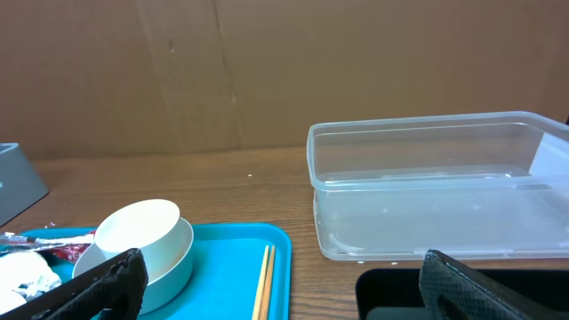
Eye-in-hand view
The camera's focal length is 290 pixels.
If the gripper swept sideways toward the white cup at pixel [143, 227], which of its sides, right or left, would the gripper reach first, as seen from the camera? Right.
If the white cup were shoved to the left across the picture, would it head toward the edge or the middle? The edge.
